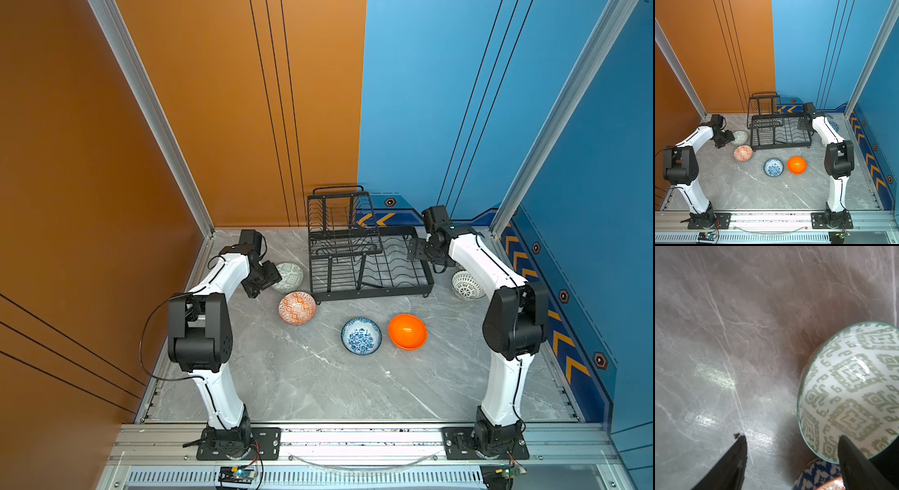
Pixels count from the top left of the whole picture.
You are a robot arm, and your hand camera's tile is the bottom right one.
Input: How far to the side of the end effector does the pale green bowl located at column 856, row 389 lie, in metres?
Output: 0.078 to the right
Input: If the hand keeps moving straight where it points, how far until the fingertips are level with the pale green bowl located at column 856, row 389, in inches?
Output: 2.9
